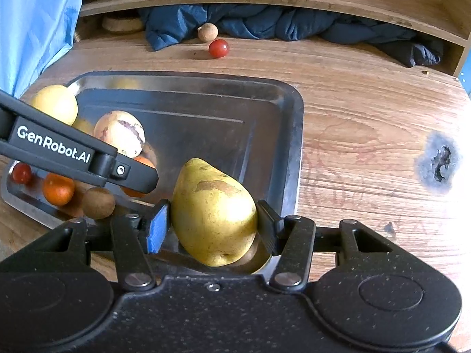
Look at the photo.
(1) If the camera focused exactly on the yellow pear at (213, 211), would the small red round fruit at (219, 48) be blurred because it lies behind the focus or in front of the focus?
A) in front of the focus B) behind the focus
Solution: B)
(2) If the yellow pear were picked up and set down right beside the yellow fruit at (55, 100), would it have moved mostly toward the camera or away from the camera?
A) toward the camera B) away from the camera
Solution: B)
(3) If the picture were mirrored top-to-bottom, would the yellow pear then sit nearer the top edge than the yellow fruit at (55, 100)?
A) no B) yes
Solution: B)
(4) Would the yellow pear have to move rightward in the image to sit directly above or below the yellow fruit at (55, 100)?
A) no B) yes
Solution: A)
(5) Does hugging the left side of the frame give more or less clearance from the yellow fruit at (55, 100) than hugging the right side?
A) more B) less
Solution: B)
(6) If pixels are streamed from the bottom row upward, does the yellow fruit at (55, 100) arrive before the yellow pear?
A) no B) yes
Solution: A)
